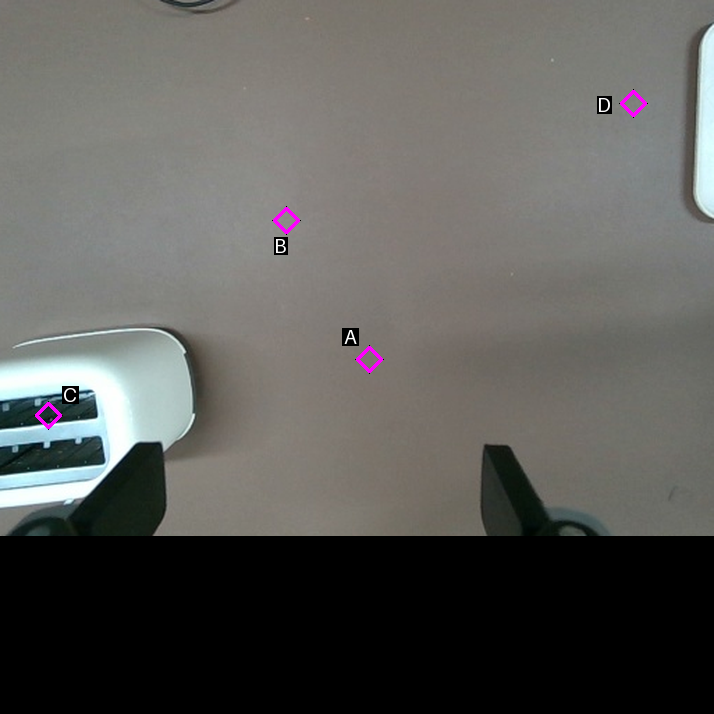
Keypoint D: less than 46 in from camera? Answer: Yes
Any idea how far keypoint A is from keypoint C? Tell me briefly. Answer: Around 12.8 in, point to point.
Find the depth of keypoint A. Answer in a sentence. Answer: It's roughly 24.1 in from the lens.
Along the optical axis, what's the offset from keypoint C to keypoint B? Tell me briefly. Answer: by 4.2 in
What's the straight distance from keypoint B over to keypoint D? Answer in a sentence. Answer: It comes to 16.0 in.
